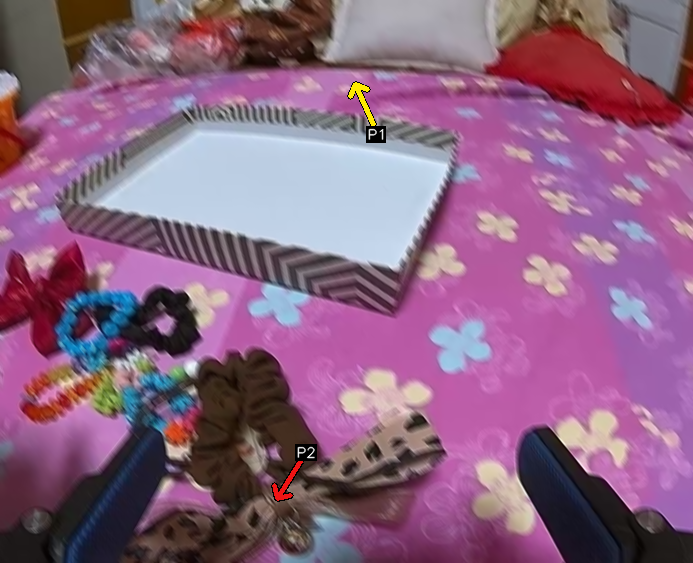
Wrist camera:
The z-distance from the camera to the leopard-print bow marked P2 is 15.2 cm.
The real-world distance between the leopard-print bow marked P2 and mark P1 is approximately 61.2 cm.
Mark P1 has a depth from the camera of 61.2 cm.
